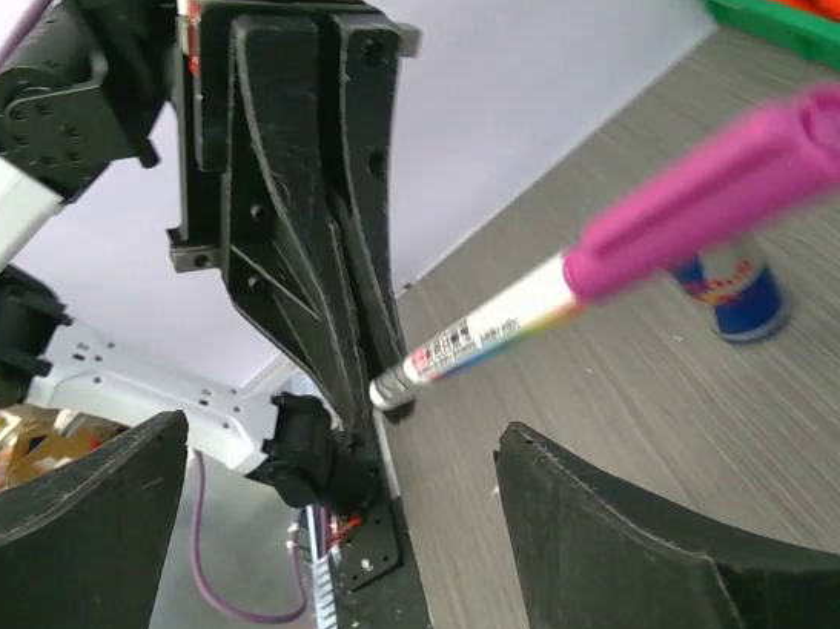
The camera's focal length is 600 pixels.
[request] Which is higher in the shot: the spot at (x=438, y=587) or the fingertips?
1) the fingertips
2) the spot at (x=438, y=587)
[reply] 1)
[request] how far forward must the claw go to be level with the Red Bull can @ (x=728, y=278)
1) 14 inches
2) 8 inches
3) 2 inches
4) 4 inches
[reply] 2)
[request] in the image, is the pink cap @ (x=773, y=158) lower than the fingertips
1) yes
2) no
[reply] 2)
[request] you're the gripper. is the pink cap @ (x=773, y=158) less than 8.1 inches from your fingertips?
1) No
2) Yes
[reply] 2)
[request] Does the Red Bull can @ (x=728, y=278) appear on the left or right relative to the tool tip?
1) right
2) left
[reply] 1)
